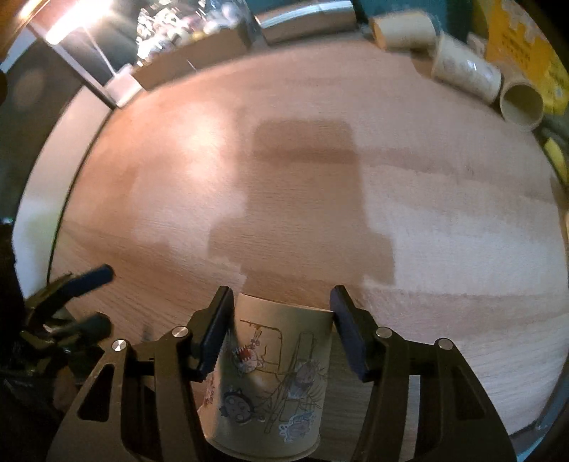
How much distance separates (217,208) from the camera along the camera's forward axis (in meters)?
0.192

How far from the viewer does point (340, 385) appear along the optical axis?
0.124 m

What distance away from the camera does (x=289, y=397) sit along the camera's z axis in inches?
3.20

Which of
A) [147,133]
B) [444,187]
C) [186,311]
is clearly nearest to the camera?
[444,187]

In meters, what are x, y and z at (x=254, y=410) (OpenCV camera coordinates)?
(-0.013, 0.081, 0.076)

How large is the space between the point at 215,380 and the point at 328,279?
10.0 cm

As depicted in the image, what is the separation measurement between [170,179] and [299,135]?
0.149 metres

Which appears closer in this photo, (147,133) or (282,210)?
(282,210)

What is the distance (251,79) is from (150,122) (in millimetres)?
183

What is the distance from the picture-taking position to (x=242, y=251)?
0.174 m

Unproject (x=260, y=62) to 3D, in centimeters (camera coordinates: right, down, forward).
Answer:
(-3.2, -25.6, 25.5)

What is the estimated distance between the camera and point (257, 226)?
0.176 m

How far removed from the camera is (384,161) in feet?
0.537

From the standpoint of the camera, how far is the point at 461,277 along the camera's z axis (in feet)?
0.396

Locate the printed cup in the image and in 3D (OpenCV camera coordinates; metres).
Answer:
(274,373), at (-0.003, 0.063, 0.084)

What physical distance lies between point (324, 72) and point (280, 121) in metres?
0.100

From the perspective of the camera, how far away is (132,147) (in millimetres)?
274

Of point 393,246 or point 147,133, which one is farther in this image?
point 147,133
